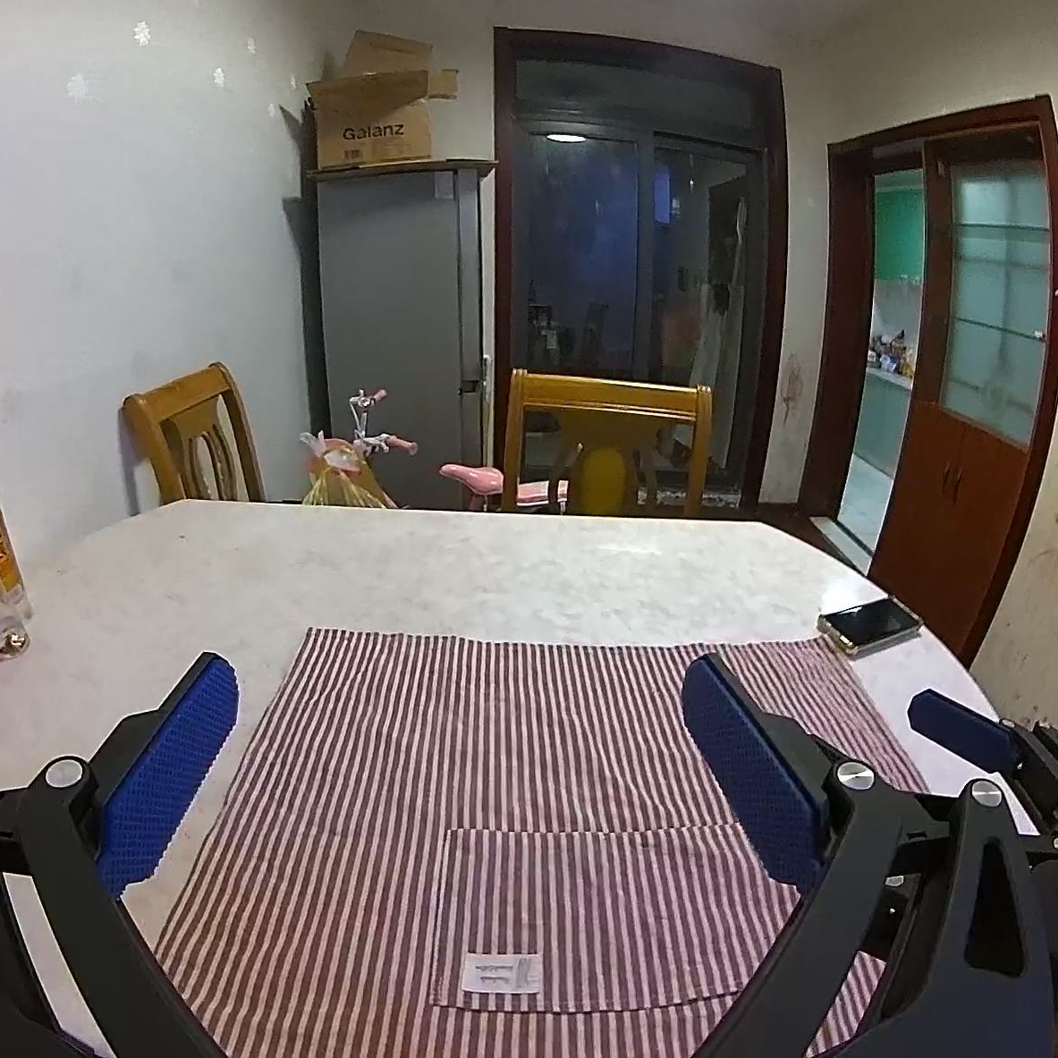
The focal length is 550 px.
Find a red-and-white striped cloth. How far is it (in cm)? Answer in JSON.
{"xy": [505, 747], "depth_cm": 43.4}
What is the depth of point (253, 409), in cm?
155.4
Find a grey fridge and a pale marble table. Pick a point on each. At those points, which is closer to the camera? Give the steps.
Grey fridge: at (402, 317), depth: about 184.4 cm
Pale marble table: at (461, 568), depth: about 72.3 cm
Depths: 72.3 < 184.4
Answer: pale marble table
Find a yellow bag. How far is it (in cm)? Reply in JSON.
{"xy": [346, 478], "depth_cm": 112.9}
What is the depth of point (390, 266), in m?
1.778
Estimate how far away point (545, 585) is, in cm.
68.1
